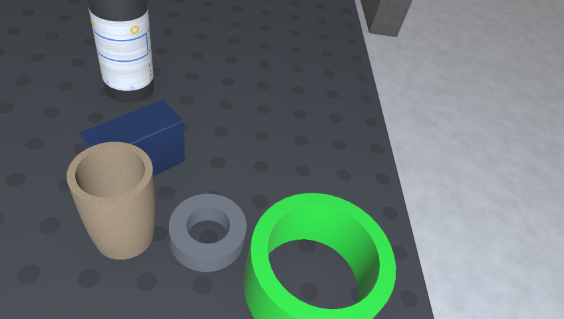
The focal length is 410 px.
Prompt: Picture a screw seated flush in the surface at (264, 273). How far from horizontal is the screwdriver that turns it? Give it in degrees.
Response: 90°

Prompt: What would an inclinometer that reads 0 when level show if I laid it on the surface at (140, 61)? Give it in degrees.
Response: 90°

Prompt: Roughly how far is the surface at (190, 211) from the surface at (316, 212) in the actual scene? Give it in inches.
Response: 3.7 inches

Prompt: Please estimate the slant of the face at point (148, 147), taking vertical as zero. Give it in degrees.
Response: 0°

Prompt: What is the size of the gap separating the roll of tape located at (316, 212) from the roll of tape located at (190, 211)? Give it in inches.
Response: 0.3 inches

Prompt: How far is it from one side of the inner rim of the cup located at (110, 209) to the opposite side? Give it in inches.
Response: 1.6 inches

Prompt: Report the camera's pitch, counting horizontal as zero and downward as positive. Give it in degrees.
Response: 48°

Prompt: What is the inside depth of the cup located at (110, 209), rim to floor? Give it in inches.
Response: 2.7 inches

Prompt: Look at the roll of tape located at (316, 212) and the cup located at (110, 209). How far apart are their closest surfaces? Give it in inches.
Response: 2.8 inches

